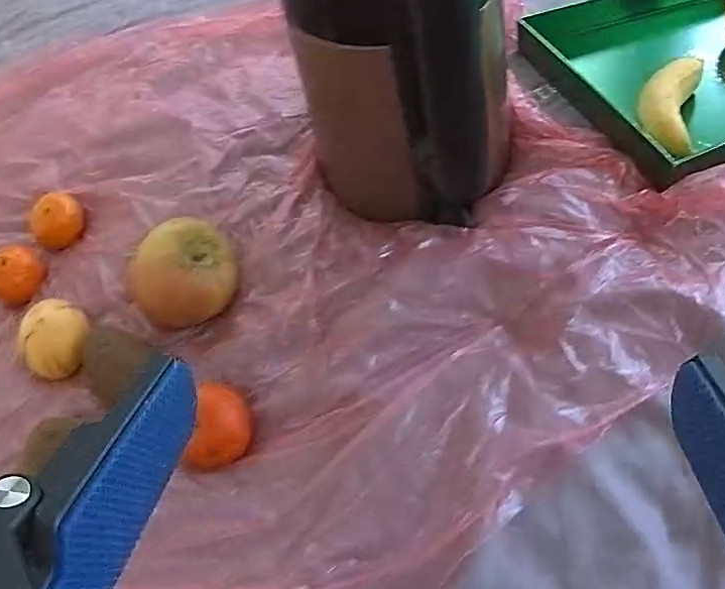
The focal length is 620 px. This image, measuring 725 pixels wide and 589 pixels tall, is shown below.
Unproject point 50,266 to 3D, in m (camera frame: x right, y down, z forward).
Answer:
(-0.239, -0.013, 0.432)

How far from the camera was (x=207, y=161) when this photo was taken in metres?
0.451

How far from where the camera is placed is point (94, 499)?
0.080m

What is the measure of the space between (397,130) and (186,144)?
196mm

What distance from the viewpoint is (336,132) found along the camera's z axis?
37.8 centimetres

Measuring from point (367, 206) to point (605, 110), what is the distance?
18.3 cm

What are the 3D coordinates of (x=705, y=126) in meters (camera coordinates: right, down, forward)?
(0.260, -0.121, 0.406)

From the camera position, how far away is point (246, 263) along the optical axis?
1.337 ft

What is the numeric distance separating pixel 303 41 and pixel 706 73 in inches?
13.87

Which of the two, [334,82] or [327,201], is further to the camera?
[327,201]

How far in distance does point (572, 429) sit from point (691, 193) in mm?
169

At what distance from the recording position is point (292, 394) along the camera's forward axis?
13.28 inches

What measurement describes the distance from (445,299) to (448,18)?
170 mm

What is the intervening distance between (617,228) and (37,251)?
42.1cm

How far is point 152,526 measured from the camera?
0.302 metres

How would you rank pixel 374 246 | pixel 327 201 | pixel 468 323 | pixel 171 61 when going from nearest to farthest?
pixel 468 323, pixel 374 246, pixel 327 201, pixel 171 61

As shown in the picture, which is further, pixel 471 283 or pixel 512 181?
pixel 512 181

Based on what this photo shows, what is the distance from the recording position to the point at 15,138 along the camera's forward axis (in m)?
0.504

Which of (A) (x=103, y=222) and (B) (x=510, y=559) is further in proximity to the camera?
(A) (x=103, y=222)

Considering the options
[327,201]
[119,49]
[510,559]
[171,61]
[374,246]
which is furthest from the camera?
[119,49]

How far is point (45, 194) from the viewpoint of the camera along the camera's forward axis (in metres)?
0.460

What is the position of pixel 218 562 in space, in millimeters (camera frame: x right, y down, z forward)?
(-73, 135, 284)

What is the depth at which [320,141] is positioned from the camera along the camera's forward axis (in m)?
0.411
